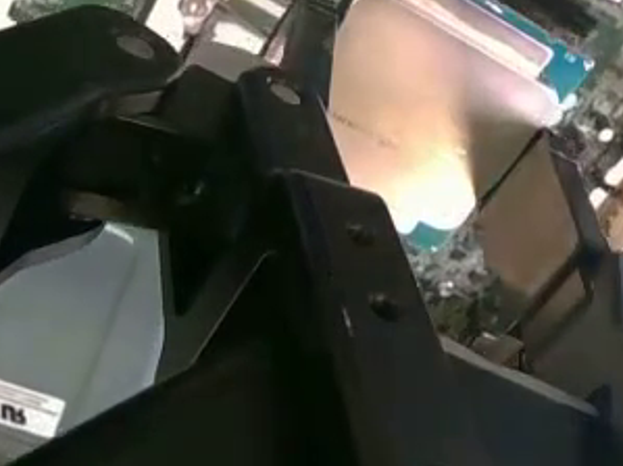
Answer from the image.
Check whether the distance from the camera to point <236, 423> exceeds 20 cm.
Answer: no
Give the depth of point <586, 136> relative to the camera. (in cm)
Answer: roughly 34.3 cm
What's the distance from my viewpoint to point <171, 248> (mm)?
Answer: roughly 108 mm
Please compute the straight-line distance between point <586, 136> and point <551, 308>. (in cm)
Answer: roughly 24.0 cm
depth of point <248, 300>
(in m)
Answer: roughly 0.091 m
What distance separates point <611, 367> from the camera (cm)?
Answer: roughly 9.6 cm
